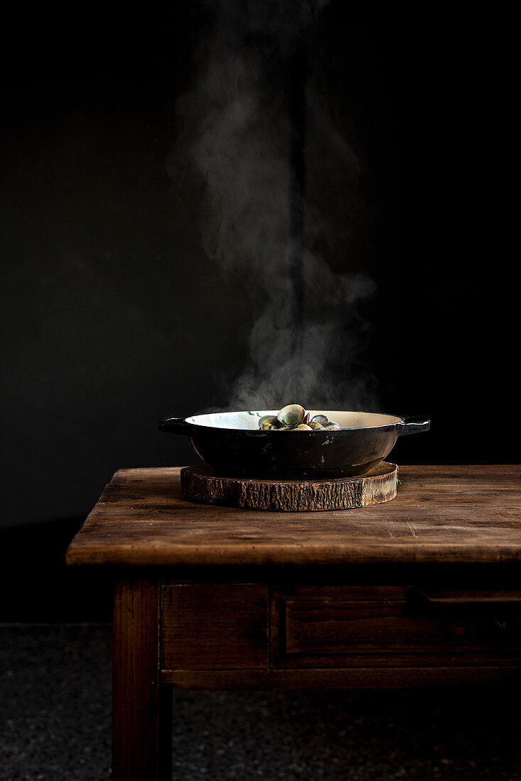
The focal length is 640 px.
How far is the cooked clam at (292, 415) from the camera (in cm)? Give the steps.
Opposite edges: (276, 416), (304, 416)
Actual size ≈ 5.4 cm
Size in pixels = 304 - 276 = 28 px
Depth = focal length * actual size / size in pixels = 640 * 5.4 / 28 = 123.4 cm
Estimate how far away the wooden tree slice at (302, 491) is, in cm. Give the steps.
Opposite edges: (182, 490), (397, 486)
Actual size ≈ 35.3 cm
Size in pixels = sqrt((397 - 182)^2 + (490 - 486)^2) = 215 px
Depth = focal length * actual size / size in pixels = 640 * 35.3 / 215 = 105.1 cm
